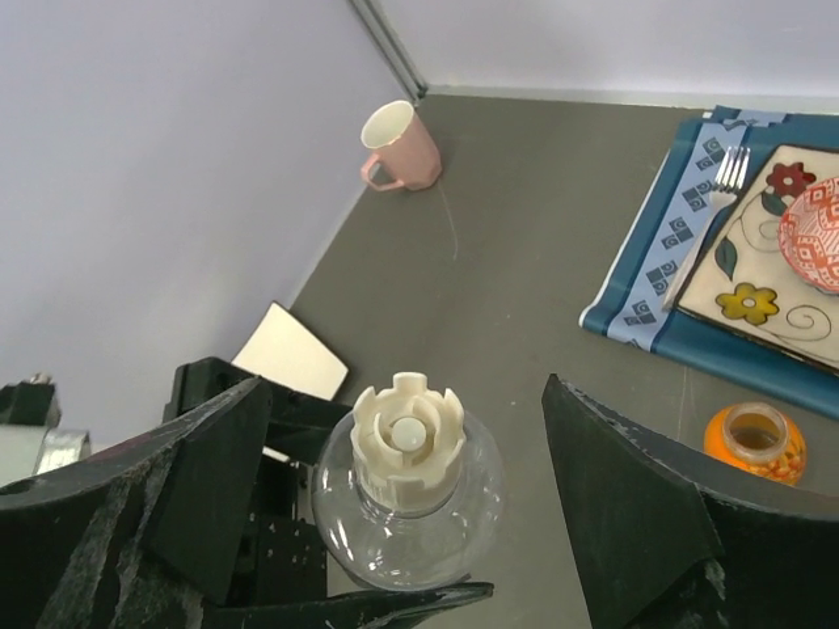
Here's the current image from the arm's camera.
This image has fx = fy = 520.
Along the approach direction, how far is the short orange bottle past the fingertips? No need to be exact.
It's 9 cm.
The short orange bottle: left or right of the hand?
The answer is right.
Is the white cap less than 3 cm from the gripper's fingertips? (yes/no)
Yes.
